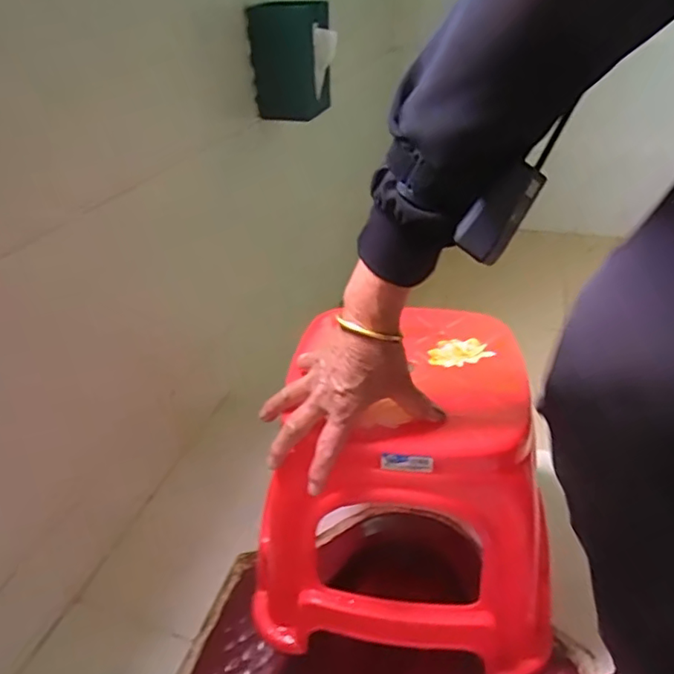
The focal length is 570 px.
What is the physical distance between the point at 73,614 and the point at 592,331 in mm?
639

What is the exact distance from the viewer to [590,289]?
1.011 feet

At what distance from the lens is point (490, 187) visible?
1.278ft

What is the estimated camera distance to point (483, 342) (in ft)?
2.035

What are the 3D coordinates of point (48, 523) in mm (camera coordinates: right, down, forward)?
(-311, 201, 620)

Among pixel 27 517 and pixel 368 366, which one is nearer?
pixel 368 366

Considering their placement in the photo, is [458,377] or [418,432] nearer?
[418,432]

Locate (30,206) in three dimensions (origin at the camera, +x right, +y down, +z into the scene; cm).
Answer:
(-36.0, -15.4, 66.4)

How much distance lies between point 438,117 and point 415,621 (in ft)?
1.514

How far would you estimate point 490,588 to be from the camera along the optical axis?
55.2 cm

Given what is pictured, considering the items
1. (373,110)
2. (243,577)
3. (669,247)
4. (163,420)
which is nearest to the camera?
(669,247)

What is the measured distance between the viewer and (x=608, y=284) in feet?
1.001

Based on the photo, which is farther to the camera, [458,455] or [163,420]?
[163,420]

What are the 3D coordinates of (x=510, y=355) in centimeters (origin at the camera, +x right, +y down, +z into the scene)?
(17.9, 1.8, 59.4)

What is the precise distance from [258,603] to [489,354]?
1.246 feet

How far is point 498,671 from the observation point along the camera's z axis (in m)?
0.581

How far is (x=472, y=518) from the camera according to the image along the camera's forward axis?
51.8cm

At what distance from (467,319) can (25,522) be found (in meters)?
0.521

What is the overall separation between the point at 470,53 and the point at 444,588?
0.610 m

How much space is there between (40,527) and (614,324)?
1.945 ft

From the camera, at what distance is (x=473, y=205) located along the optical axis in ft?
1.287

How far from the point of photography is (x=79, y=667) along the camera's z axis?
61.6 cm

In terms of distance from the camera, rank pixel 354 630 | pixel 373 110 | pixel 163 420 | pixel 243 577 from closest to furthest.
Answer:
1. pixel 354 630
2. pixel 243 577
3. pixel 163 420
4. pixel 373 110
